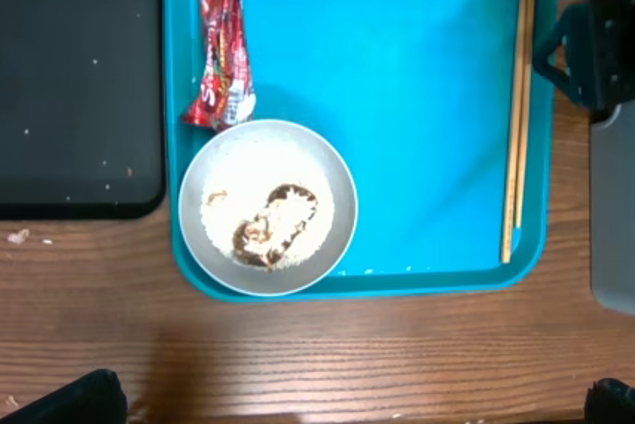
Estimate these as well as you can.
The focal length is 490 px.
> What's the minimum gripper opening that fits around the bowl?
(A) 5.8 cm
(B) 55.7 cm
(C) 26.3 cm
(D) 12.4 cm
D
